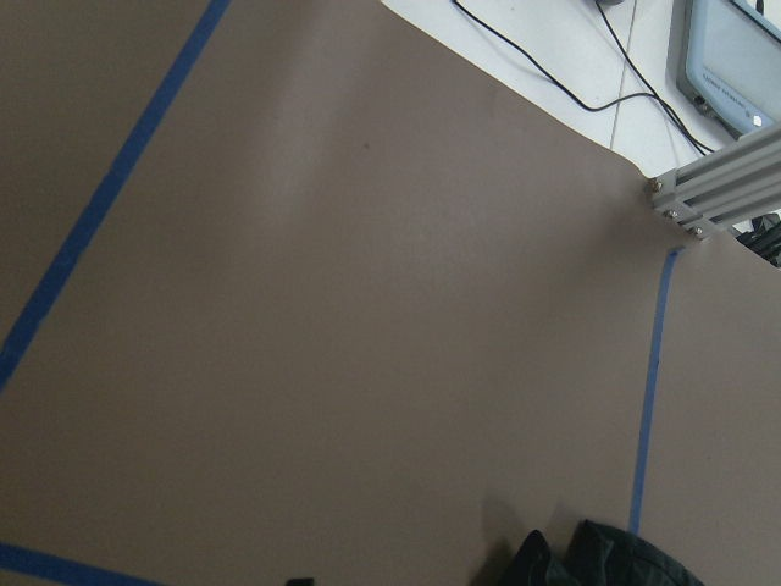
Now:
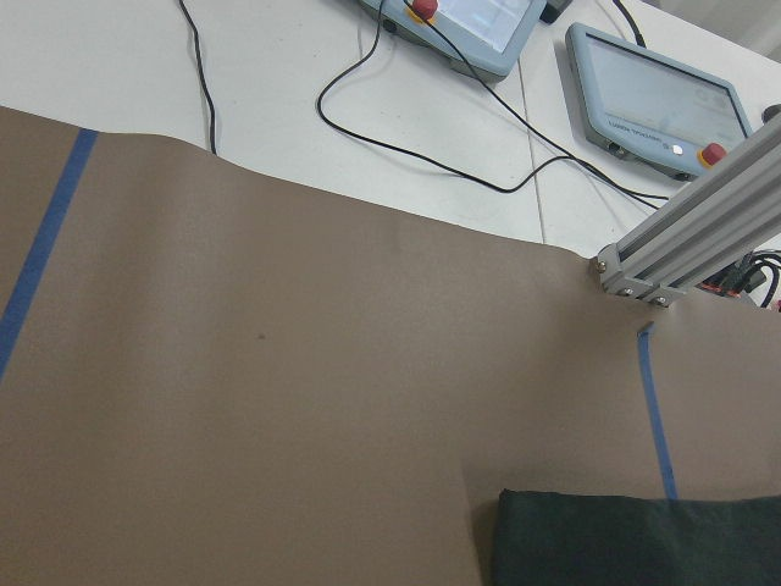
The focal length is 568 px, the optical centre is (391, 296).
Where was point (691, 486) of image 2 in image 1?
[669, 381]
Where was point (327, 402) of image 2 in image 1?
[406, 214]
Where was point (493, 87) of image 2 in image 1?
[605, 9]
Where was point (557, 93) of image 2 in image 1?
[663, 33]
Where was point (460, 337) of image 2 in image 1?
[522, 203]
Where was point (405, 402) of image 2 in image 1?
[466, 236]
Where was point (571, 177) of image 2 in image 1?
[650, 115]
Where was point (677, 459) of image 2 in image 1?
[666, 358]
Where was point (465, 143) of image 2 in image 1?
[565, 53]
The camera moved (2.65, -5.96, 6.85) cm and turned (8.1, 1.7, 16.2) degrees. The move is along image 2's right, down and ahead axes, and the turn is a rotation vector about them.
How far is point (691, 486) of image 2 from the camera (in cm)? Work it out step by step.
Same point in image 1: (669, 381)
Lens distortion: small
With the camera's turn undone = (669, 381) rotated by (-8.1, -1.7, -16.2) degrees = (678, 382)
Parallax in y = 382 − 486 = -104 px
Pixels from centre = 382 − 296 = 86 px
Depth = (focal length × move down − pixels from centre × move ahead) / parallax = (568 × (-5.96) − 86 × 6.85) / (-104) = (-3385.28 − 589.1) / (-104) = -3974.38 / (-104) = 38.2 cm
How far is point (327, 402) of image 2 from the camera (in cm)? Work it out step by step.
Same point in image 1: (406, 214)
Lens distortion: small
With the camera's turn undone = (406, 214) rotated by (-8.1, -1.7, -16.2) degrees = (377, 295)
Parallax in y = 295 − 402 = -107 px
Pixels from centre = 295 − 296 = -1 px
Depth = (focal length × move down − pixels from centre × move ahead) / parallax = (568 × (-5.96) − (-1) × 6.85) / (-107) = (-3385.28 − (-6.85)) / (-107) = -3378.43 / (-107) = 31.6 cm
